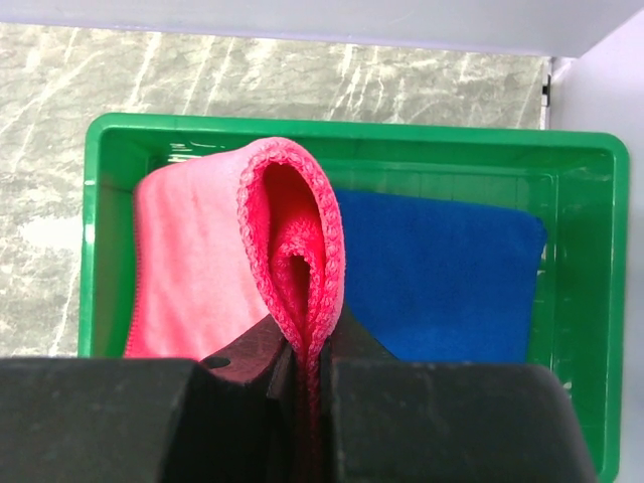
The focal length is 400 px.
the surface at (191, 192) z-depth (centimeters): 27.9
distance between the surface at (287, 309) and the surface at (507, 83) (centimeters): 31.8
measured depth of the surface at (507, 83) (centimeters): 32.8
